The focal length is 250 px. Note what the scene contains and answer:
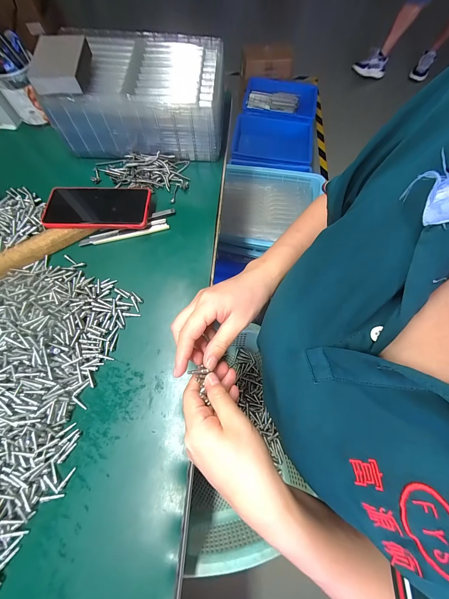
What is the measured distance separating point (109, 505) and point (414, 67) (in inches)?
103.06

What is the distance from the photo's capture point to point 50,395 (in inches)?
11.86

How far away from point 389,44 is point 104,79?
83.11 inches

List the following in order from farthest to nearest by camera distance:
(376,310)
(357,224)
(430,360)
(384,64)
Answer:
(384,64) → (357,224) → (376,310) → (430,360)

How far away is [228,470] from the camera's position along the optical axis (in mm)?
190

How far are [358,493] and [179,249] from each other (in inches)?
13.71

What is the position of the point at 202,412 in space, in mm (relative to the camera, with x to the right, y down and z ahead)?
(-19, 100, 219)

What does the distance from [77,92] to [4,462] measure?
1.591 ft

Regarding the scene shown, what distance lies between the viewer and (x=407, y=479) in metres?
0.150

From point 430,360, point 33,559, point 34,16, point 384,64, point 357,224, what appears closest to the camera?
point 430,360

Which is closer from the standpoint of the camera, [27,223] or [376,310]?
[376,310]

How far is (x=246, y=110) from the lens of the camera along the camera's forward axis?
52.10 inches

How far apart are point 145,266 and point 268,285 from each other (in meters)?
0.205

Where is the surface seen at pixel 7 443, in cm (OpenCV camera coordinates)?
(-24.2, 16.0, 27.6)

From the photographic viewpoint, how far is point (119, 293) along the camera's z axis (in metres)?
0.363

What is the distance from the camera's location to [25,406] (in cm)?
29.0

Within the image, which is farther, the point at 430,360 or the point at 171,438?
the point at 171,438

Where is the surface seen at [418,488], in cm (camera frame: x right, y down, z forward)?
(11.4, 11.1, 14.6)

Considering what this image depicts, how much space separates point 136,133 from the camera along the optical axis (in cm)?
40.7

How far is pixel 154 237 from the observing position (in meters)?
0.403

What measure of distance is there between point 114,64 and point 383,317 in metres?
0.529

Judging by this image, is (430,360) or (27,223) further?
(27,223)

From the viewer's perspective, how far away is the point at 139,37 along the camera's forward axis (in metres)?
0.401
